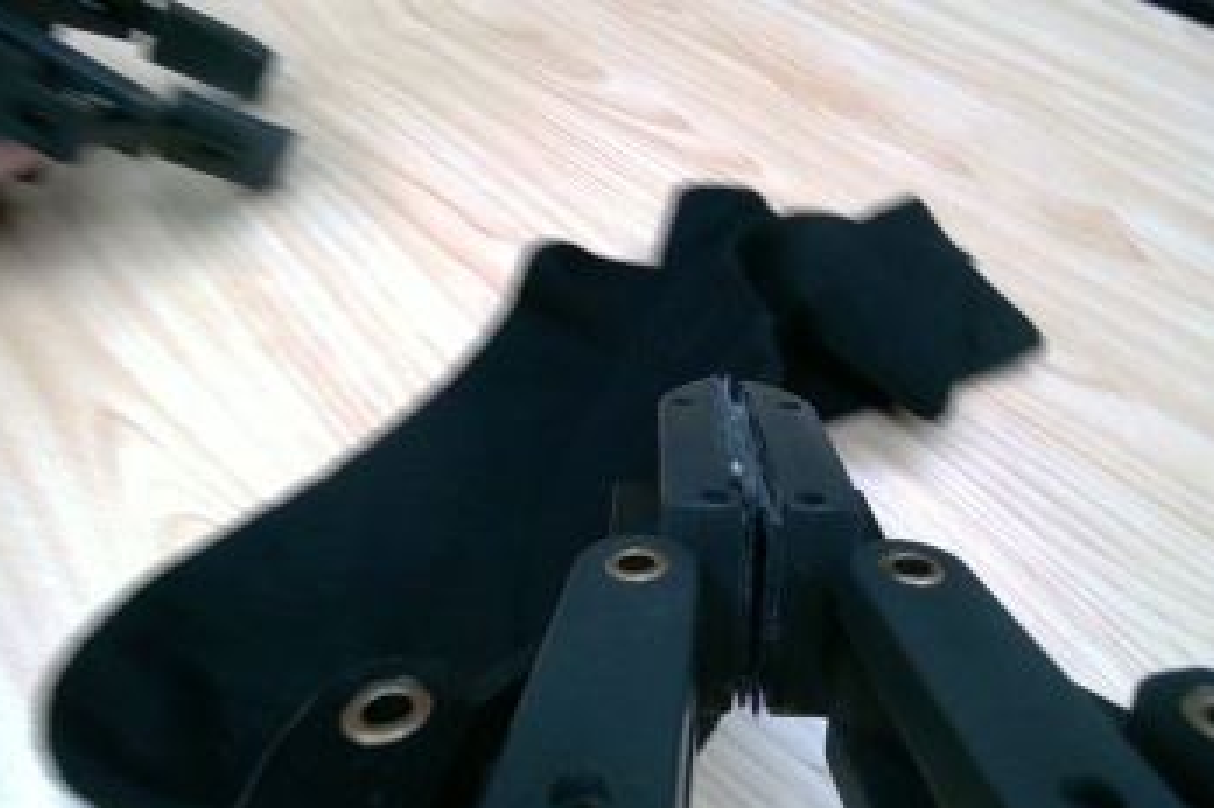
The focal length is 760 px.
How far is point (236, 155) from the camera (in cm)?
25.8
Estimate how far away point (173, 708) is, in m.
0.168
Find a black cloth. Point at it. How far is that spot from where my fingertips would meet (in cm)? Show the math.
Where the fingertips would meet: at (727, 463), depth ≈ 11.2 cm
Black cloth: at (407, 561), depth ≈ 19.4 cm
Ahead = object depth - fingertip depth = 19.4 - 11.2 = 8.2 cm
Right of the fingertips ≈ -7.5 cm
Down from the fingertips ≈ 3.0 cm
Distance = √(ahead² + right² + down²) = √(8.2² + (-7.5)² + 3.0²) = 11.5 cm
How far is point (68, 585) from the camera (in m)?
0.190
